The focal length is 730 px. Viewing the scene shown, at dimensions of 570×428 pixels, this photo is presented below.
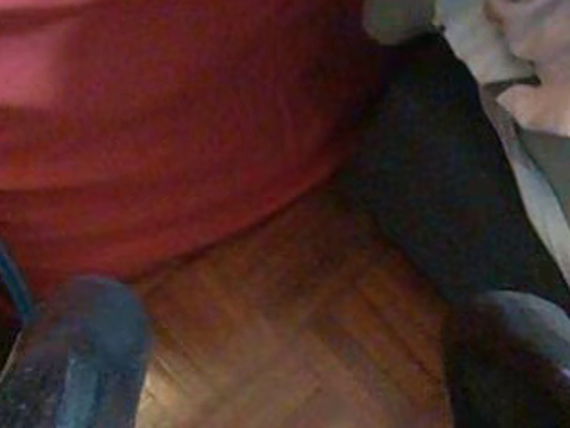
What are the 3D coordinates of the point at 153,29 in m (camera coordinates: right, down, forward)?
(-0.069, -0.095, 0.380)

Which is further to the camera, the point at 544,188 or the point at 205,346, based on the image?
the point at 205,346

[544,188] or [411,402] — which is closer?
[544,188]

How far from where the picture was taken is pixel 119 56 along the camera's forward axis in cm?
37.8

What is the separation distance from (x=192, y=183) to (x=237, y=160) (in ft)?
0.131

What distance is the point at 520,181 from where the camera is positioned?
45.6 cm

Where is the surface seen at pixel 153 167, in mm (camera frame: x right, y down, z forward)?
(-87, -30, 470)

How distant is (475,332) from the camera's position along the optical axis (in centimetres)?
9.4

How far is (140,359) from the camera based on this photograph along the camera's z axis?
90mm

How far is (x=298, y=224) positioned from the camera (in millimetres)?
685

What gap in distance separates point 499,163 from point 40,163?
282mm

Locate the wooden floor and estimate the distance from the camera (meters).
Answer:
(276, 412), 0.635 meters

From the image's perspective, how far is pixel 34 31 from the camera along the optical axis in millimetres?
329

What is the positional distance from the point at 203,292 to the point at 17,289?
21.8 cm

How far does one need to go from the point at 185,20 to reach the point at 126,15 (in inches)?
1.57

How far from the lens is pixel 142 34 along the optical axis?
37.8 cm

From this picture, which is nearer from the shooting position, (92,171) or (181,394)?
(92,171)

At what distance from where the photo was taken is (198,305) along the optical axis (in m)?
0.654
